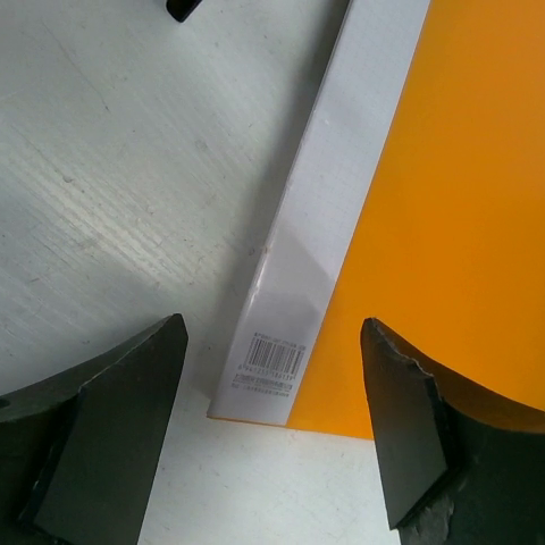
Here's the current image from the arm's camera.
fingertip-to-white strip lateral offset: 1.8 cm right
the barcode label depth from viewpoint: 16.1 cm
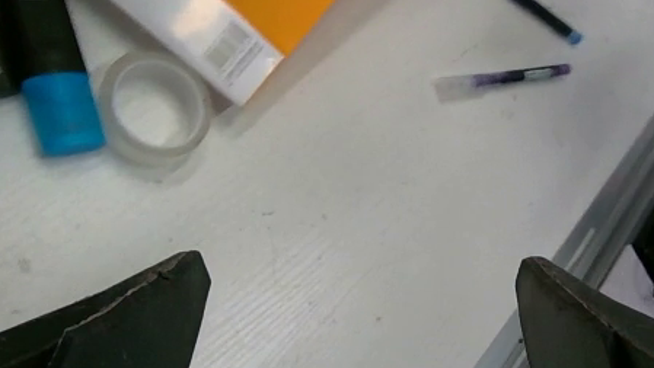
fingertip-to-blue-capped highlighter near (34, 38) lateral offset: 14.1 cm left
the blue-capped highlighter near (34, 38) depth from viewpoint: 23.9 cm
